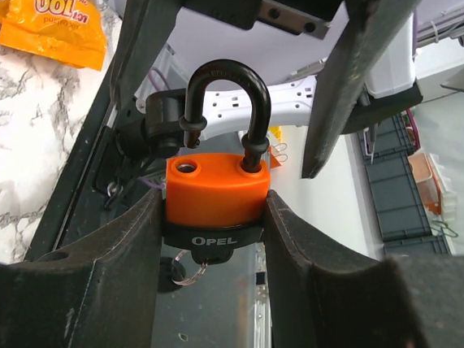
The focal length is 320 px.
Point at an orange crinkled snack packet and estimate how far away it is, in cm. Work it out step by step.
Position in the image: (52, 20)
Endpoints: (10, 4), (99, 15)
Span in pixels = sqrt((99 - 10)^2 + (15 - 4)^2) = 90 px
True span ≈ 11.0 cm
Depth = focal length * true span / span in pixels = 320 * 11.0 / 90 = 39.1 cm
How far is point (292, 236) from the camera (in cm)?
9.2
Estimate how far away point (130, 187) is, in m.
0.513
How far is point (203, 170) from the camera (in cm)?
12.5
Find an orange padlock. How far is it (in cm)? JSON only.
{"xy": [216, 191], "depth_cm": 12.0}
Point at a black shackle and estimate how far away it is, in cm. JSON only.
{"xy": [220, 69], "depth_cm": 10.5}
